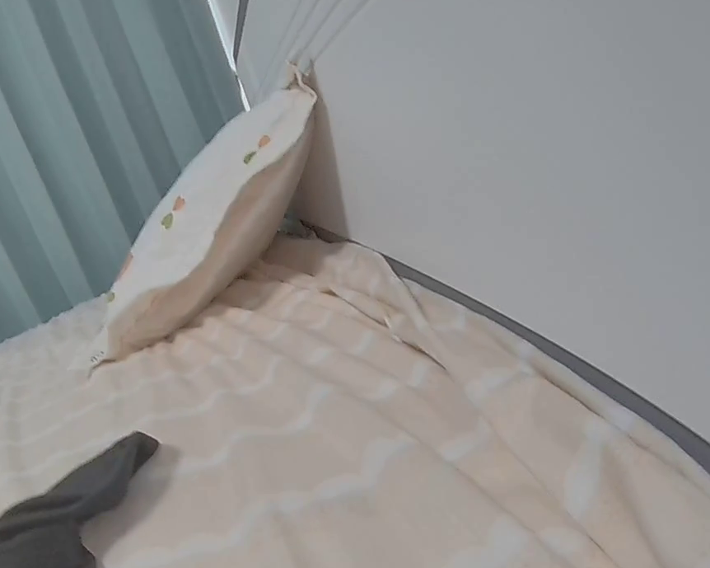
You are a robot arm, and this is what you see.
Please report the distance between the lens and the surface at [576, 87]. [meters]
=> 0.165 m
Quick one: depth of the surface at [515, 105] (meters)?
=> 0.205 m
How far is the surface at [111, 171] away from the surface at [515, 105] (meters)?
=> 1.434 m
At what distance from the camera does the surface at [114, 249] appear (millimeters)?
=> 1352 mm
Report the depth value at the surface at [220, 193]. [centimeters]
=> 48.2 cm
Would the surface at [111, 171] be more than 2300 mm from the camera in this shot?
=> no
